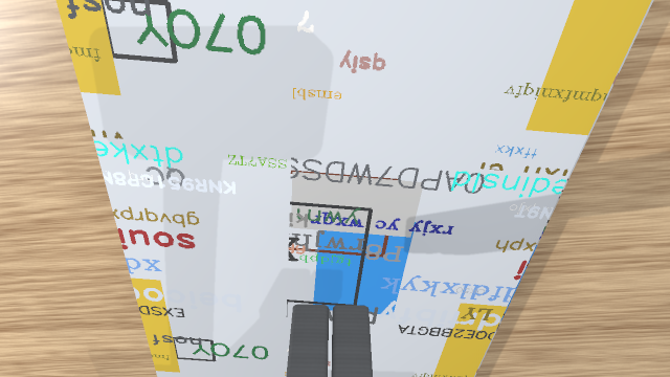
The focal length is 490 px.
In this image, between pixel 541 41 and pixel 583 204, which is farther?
pixel 583 204

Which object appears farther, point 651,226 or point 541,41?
point 651,226

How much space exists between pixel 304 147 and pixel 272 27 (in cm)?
3.2

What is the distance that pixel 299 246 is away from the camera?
0.491 feet

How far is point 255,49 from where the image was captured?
111 mm

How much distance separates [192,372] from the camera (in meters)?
0.196

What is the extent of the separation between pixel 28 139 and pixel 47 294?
2.83 inches

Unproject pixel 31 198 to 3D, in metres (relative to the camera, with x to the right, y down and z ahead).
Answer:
(-0.095, 0.003, 0.155)

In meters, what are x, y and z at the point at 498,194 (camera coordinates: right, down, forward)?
(0.045, 0.002, 0.135)

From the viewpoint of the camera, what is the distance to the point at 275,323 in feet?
0.570

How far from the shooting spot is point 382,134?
124 mm

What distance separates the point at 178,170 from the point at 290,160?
3.1 centimetres

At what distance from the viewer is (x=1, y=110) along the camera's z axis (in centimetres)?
13.5

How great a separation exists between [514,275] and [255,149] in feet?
0.294

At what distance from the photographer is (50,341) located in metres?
0.204

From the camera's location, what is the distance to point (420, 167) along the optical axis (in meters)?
0.130

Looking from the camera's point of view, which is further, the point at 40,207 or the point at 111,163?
the point at 40,207
